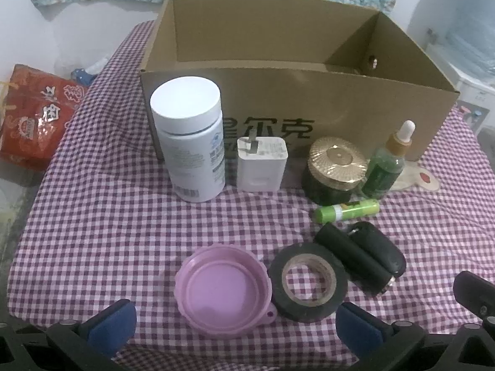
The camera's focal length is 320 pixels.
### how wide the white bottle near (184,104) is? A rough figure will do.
2 in

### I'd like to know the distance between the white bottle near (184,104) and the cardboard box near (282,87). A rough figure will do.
3 in

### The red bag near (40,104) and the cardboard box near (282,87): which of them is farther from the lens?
the red bag

